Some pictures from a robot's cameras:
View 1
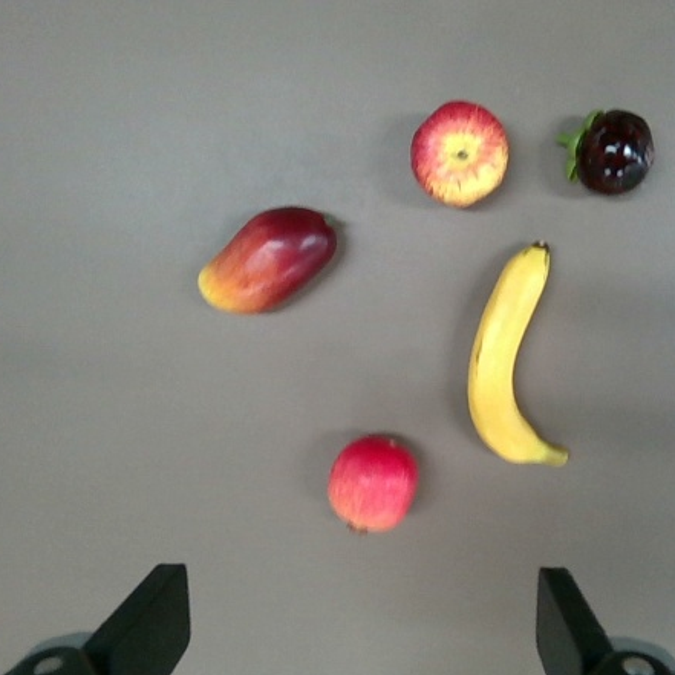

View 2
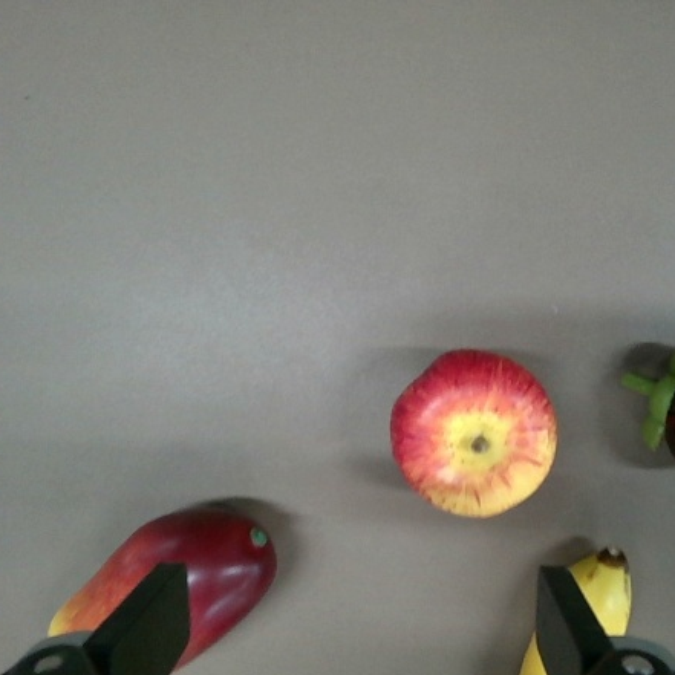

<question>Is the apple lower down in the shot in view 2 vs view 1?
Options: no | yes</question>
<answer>yes</answer>
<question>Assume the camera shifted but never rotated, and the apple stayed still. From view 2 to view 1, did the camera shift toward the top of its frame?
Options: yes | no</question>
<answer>no</answer>
